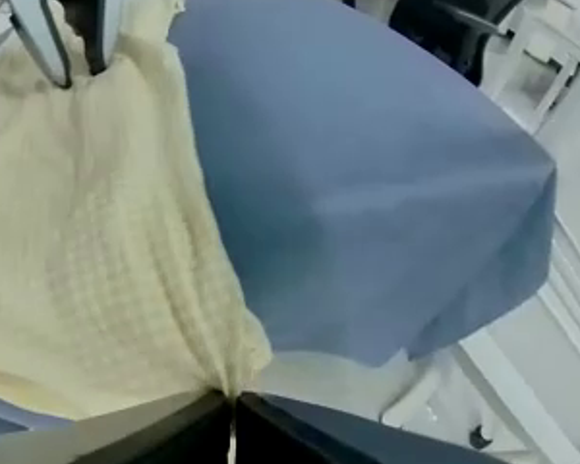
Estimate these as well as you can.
Tell me the distance between the camera and pixel (422, 372).
A) 1228 mm
B) 706 mm
Answer: B
Measure how far pixel (174, 29) and pixel (345, 207) are from each other.
A) 322 mm
B) 182 mm
Answer: A
How far is pixel (455, 147) from me, looking through this camera?
A) 215 mm
B) 441 mm
Answer: A
Of the two, pixel (345, 207) and pixel (389, 422), which one is farther back?
A) pixel (345, 207)
B) pixel (389, 422)
Answer: B
the depth at pixel (302, 64)?
A) 391 mm
B) 178 mm
C) 121 mm
D) 264 mm
Answer: D
